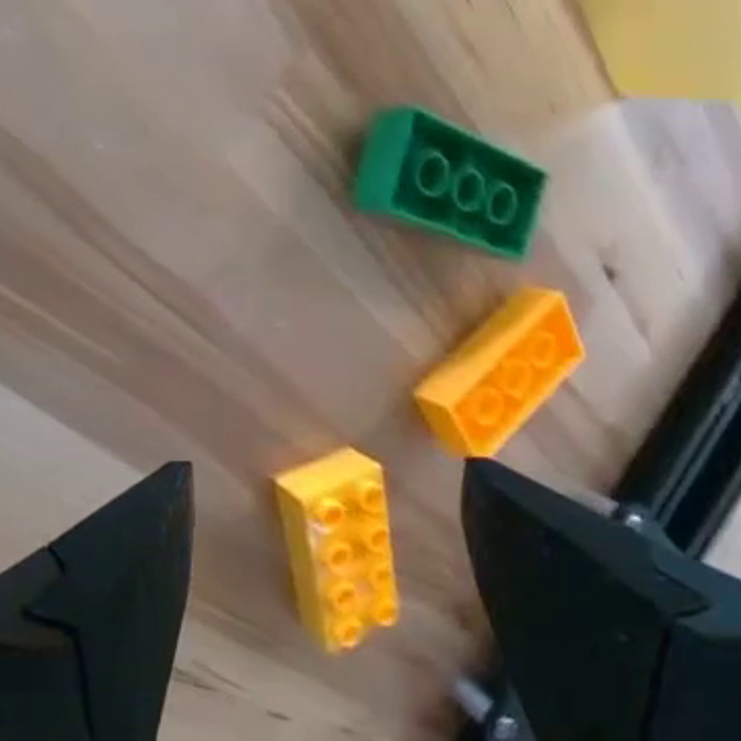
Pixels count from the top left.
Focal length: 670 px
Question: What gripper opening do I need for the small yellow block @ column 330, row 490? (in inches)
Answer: 1.4 in.

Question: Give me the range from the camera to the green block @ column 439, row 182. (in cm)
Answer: 20.8 cm.

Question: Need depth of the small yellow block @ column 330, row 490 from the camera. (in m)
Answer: 0.218 m.

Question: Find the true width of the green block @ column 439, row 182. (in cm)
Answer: 3.3 cm.

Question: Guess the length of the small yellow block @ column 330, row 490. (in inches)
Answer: 2.6 in.

